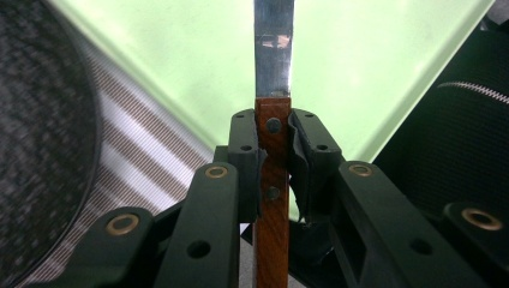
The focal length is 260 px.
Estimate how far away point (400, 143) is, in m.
0.232
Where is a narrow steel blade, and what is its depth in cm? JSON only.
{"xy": [280, 57], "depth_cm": 9.2}
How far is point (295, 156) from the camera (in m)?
0.086
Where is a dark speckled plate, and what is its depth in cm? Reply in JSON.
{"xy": [48, 105], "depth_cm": 14.4}
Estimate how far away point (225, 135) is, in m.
0.183
